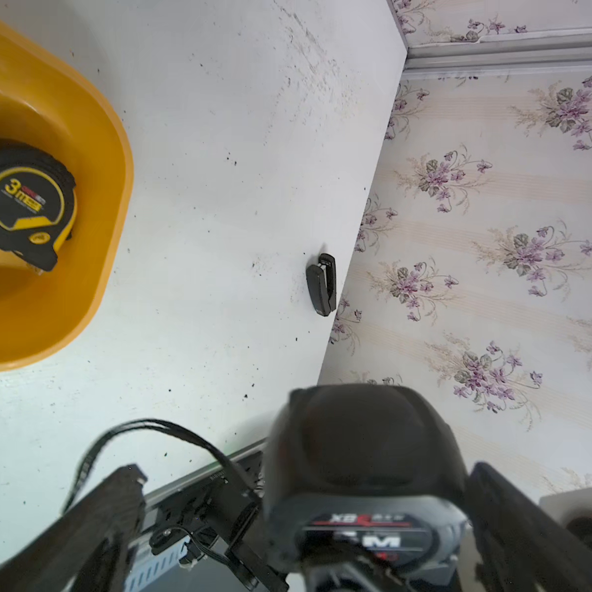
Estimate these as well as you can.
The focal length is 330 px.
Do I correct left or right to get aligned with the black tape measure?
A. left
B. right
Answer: A.
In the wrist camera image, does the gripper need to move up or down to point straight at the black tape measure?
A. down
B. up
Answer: B.
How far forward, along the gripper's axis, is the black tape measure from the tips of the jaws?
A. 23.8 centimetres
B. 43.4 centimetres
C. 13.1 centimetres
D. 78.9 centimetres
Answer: C.
